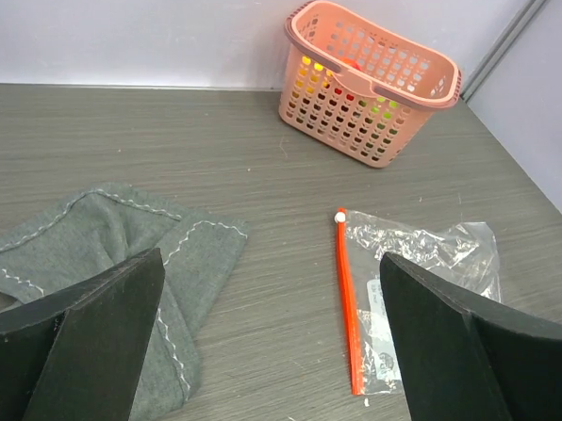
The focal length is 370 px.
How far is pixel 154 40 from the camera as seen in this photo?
0.632 metres

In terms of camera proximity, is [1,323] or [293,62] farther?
[293,62]

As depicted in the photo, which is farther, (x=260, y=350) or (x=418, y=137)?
(x=418, y=137)

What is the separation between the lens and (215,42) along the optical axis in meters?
0.672

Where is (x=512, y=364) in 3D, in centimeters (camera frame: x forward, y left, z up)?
(6.7, -4.2, -2.8)

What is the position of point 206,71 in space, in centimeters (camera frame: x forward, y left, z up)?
(71.1, 14.4, 26.8)

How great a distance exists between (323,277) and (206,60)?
1.510 feet

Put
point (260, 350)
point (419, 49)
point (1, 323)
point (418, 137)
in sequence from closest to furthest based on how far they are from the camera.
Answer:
1. point (1, 323)
2. point (260, 350)
3. point (419, 49)
4. point (418, 137)

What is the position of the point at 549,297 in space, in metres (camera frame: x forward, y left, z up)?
(0.610, -0.445, -0.144)

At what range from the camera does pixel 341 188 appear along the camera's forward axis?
63.7 centimetres

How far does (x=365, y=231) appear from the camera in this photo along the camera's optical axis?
569 mm

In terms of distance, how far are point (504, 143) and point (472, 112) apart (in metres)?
0.109

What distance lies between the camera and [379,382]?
0.448m

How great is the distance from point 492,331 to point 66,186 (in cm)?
54.8

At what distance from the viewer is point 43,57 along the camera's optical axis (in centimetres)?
59.6

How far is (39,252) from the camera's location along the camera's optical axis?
0.432 meters

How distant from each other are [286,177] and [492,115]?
0.639 metres

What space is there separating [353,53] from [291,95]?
17.6cm

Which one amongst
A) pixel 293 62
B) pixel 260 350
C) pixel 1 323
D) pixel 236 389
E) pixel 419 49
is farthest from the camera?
pixel 419 49

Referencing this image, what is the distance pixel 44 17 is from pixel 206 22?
24.6 centimetres

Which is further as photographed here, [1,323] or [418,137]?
[418,137]

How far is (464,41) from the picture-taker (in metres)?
0.873

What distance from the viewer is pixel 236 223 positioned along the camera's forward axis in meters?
0.508
